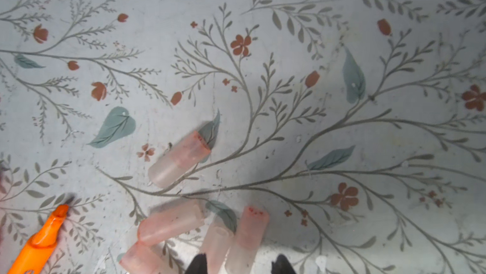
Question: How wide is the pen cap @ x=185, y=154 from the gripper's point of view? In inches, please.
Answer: 0.6 in

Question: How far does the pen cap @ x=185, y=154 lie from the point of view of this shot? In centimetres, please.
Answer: 12.0 cm

